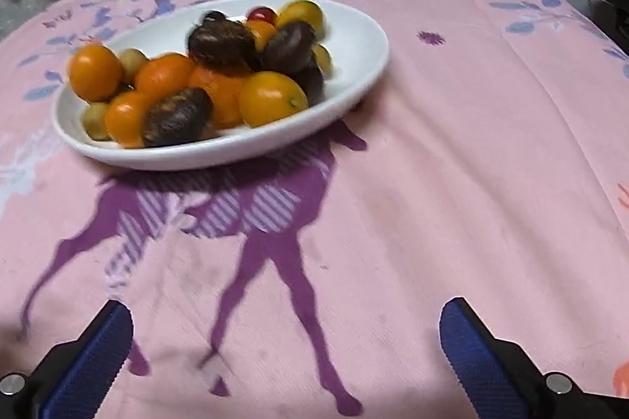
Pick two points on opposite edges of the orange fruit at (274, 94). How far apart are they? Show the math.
Physical span: about 3.4 cm
Edges: (240, 106), (298, 86)
Span in pixels = sqrt((298 - 240)^2 + (106 - 86)^2) = 61 px
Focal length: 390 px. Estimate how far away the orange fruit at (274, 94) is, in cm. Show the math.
Depth = focal length * physical span / span in pixels = 390 * 3.4 / 61 = 21.7 cm
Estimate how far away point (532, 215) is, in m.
0.165
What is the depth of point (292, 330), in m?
0.149
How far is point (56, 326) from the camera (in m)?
0.158
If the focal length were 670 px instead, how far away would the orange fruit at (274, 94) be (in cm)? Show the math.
Depth = focal length * physical span / span in pixels = 670 * 3.4 / 61 = 37.3 cm
